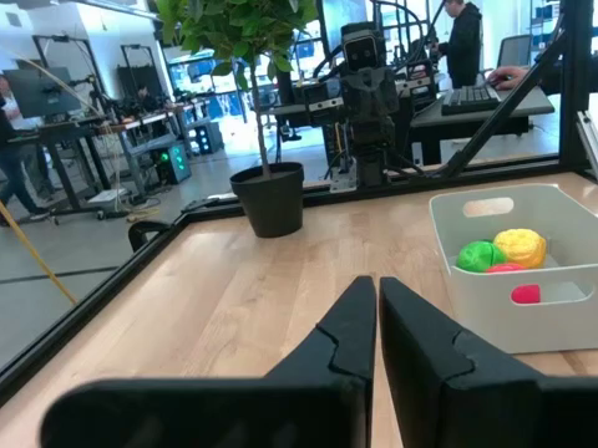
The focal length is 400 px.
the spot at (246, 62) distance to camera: 58.3 centimetres
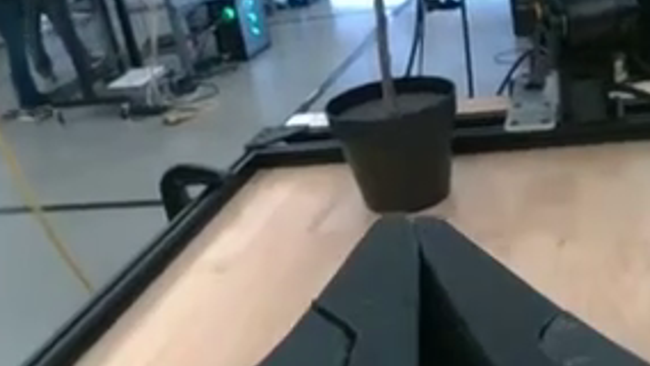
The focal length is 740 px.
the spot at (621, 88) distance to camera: 71.0 centimetres
